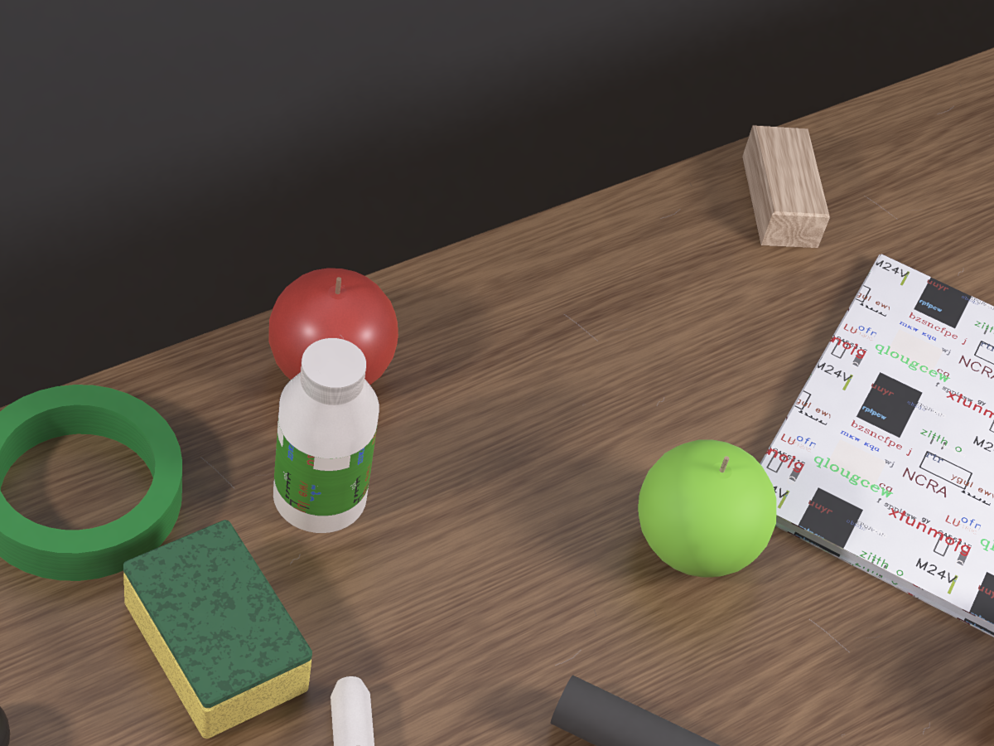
the block at x=785, y=186 or the sponge at x=216, y=627 nearer camera:
sponge
the sponge at x=216, y=627 / the surface at x=62, y=379 distance (cm):
61.0
the surface at x=966, y=428/the surface at x=745, y=737 farther from lens:
surface at x=966, y=428
